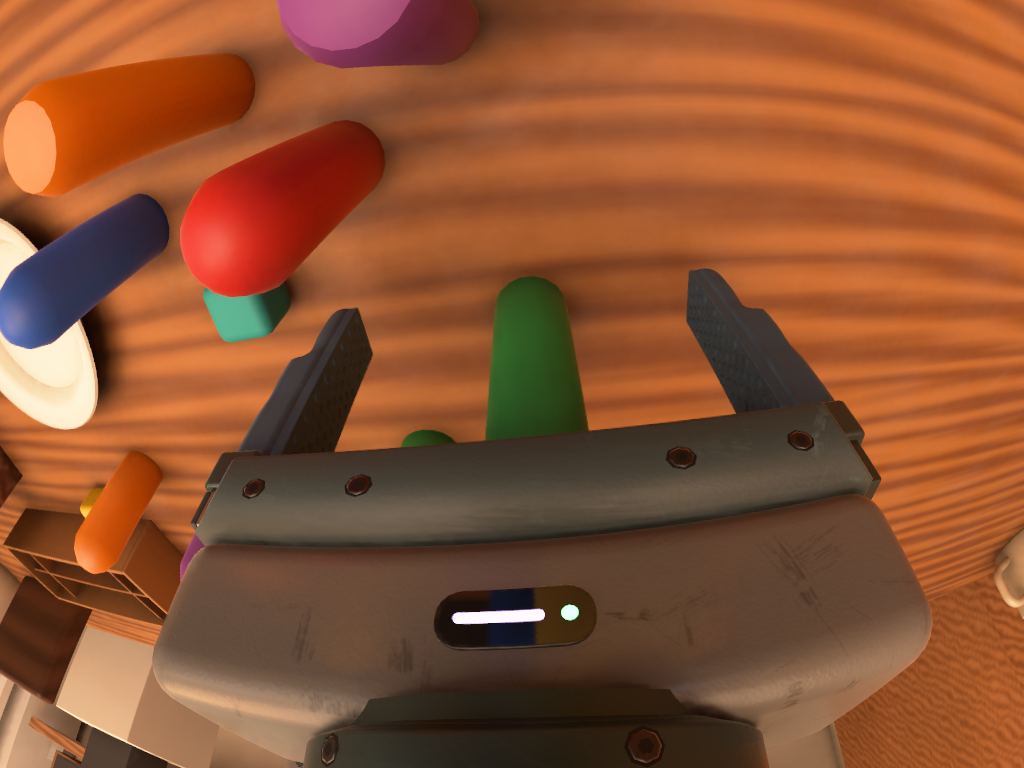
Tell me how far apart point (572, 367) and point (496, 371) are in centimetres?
2.2

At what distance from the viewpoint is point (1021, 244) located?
0.15m

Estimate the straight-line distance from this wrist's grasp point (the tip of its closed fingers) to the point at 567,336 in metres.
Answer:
0.02

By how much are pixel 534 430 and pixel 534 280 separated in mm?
81

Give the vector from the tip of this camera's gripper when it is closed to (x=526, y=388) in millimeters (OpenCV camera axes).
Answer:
(0, 25, -36)

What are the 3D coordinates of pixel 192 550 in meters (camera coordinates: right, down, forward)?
(-0.143, 0.075, 0.179)

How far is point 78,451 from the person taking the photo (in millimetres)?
249

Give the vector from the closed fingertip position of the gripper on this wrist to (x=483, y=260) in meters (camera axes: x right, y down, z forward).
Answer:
(-0.015, -0.021, 0.014)

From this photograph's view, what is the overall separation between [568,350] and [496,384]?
26 mm

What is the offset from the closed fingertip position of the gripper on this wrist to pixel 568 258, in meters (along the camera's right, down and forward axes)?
(0.017, -0.022, 0.014)

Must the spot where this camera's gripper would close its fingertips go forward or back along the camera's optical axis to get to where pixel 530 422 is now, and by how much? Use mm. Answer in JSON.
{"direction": "back", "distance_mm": 47}

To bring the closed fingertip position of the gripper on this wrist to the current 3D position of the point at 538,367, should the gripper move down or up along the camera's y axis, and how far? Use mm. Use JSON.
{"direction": "down", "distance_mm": 20}

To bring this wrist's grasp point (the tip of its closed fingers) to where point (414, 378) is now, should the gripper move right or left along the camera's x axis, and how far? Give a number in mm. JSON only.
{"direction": "left", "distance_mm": 46}

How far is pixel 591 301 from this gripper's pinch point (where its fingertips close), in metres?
0.04

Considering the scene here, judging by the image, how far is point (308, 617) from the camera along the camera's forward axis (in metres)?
0.06

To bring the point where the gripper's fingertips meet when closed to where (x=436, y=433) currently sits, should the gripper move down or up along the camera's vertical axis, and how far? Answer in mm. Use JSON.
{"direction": "down", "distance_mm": 47}

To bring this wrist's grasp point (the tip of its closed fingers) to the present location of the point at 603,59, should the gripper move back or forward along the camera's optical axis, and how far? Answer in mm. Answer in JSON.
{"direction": "back", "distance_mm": 30}

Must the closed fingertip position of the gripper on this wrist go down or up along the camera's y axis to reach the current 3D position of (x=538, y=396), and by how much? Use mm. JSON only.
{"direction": "down", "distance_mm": 27}

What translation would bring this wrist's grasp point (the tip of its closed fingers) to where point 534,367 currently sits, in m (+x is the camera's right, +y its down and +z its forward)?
(0.002, 0.020, -0.029)

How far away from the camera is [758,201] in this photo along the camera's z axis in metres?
0.16
